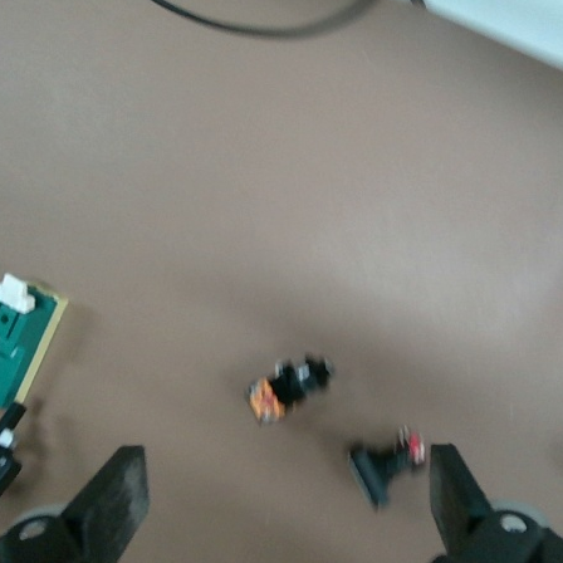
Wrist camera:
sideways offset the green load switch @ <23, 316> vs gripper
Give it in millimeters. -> 263 mm to the left or so.
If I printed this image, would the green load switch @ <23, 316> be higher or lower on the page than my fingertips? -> In the image, the green load switch @ <23, 316> appears higher than the fingertips.
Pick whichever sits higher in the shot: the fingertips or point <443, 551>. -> In the shot, the fingertips appear higher than point <443, 551>.
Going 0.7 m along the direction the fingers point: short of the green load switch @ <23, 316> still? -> no
